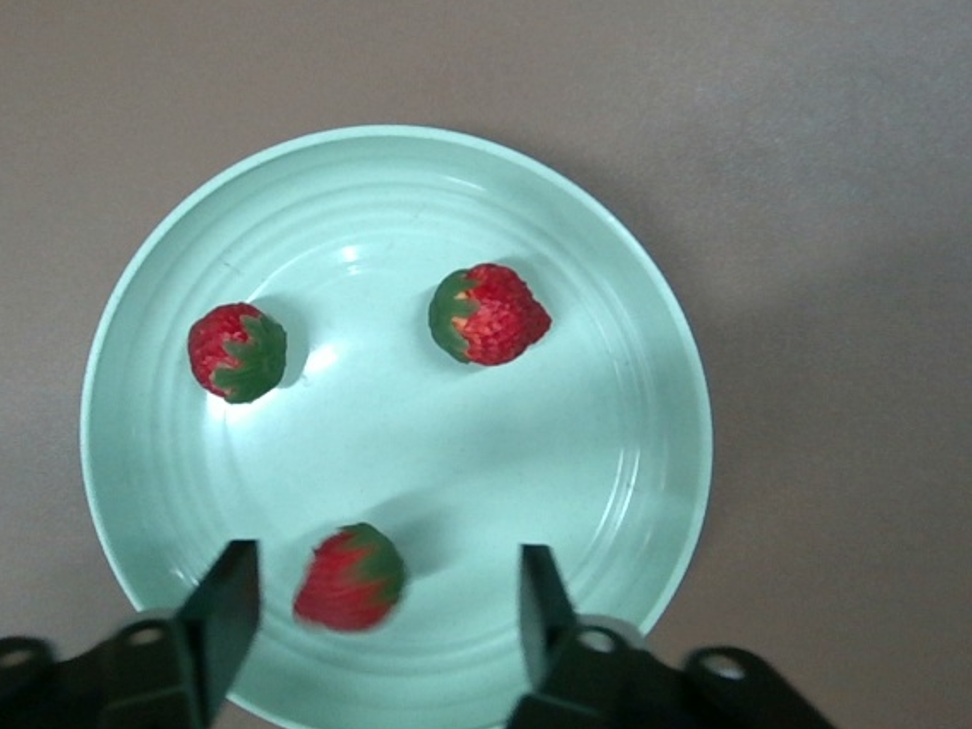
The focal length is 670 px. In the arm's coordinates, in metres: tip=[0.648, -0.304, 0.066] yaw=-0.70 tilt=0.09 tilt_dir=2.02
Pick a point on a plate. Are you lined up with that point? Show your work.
Plate: pixel (656, 440)
Where the gripper would land: (415, 515)
Gap right in the picture ≈ 0.079 m
Gap up in the picture ≈ 0.029 m
Picture right, in the arm's axes = (cos(yaw), sin(yaw)) = (cos(-0.70), sin(-0.70)) = (0.765, -0.644)
Picture up, in the arm's axes = (-sin(yaw), cos(yaw)) = (0.644, 0.765)
Move = gap right × picture right + gap up × picture up = 0.079 × (0.765, -0.644) + 0.029 × (0.644, 0.765) = (0.079, -0.029) m
Goal = tip + move = (0.648, -0.304) + (0.079, -0.029) = (0.727, -0.333) m
Distance to move = √(0.079² + (-0.029)²) = 0.084 m
Lined up (within 0.02 m)? 0.084 ≥ 0.02, so no
